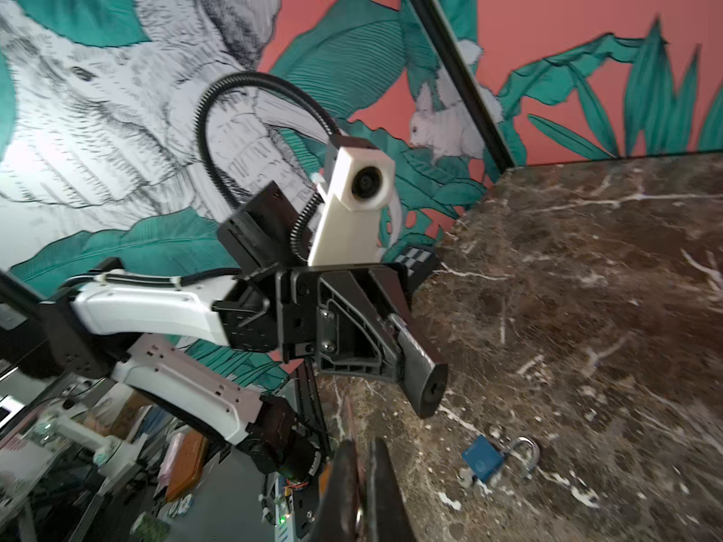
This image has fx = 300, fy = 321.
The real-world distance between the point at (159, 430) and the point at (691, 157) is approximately 1595 mm.
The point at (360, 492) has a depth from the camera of 78 mm.
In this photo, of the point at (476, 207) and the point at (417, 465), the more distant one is the point at (476, 207).
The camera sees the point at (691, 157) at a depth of 458 mm.
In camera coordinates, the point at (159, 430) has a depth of 1126 mm.
